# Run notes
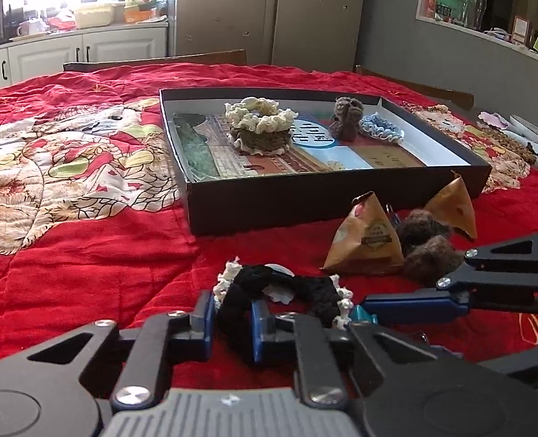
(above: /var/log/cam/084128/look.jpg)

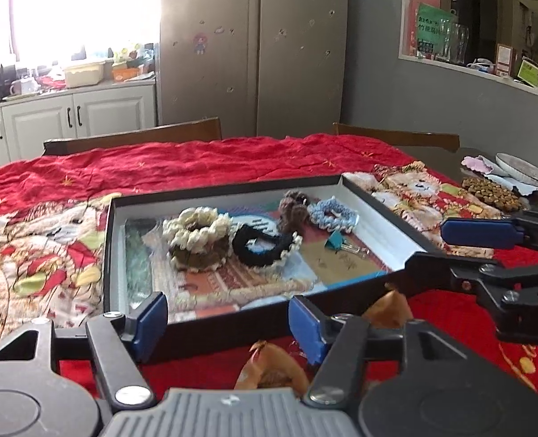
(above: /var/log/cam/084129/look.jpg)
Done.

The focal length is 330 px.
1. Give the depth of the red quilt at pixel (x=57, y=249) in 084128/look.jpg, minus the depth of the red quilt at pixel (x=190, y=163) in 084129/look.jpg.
-0.373 m
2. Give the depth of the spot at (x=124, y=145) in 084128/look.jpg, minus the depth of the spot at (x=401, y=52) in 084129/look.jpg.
-0.948 m
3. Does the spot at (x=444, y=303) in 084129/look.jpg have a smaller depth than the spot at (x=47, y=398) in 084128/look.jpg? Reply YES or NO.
NO
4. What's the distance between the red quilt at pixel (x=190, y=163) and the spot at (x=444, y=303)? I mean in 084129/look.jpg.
0.444 m
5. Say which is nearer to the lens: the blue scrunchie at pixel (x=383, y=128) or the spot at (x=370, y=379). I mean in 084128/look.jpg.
the spot at (x=370, y=379)
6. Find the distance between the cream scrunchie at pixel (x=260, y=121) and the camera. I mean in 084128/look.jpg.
0.298 m
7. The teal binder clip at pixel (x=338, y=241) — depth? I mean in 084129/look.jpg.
0.369 m
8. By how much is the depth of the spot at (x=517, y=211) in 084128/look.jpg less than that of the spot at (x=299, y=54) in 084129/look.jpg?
1.132 m
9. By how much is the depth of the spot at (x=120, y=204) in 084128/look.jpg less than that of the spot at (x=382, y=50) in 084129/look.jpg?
1.133 m
